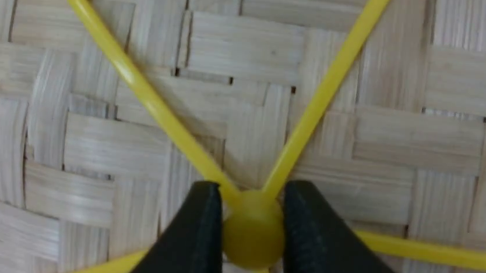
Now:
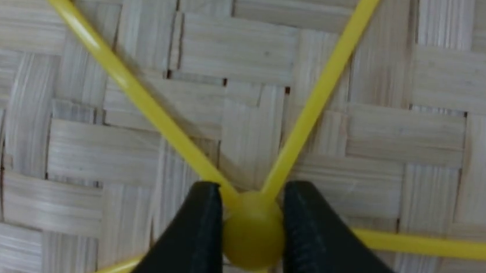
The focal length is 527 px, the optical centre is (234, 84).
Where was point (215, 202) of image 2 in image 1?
on the gripper
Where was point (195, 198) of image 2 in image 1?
on the gripper
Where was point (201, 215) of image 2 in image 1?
on the gripper
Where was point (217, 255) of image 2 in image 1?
on the gripper
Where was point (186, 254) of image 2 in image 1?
on the gripper
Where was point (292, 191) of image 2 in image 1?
on the gripper
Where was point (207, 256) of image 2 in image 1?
on the gripper
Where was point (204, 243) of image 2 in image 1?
on the gripper
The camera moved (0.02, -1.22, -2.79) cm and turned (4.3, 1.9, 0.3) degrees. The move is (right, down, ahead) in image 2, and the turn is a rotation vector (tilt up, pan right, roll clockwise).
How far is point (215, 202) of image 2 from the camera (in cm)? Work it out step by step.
Same point in image 1: it moves with the camera, so can't triangulate
Estimated depth ≈ 10.4 cm
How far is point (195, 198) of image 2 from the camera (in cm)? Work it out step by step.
Same point in image 1: it moves with the camera, so can't triangulate
Estimated depth ≈ 10.4 cm
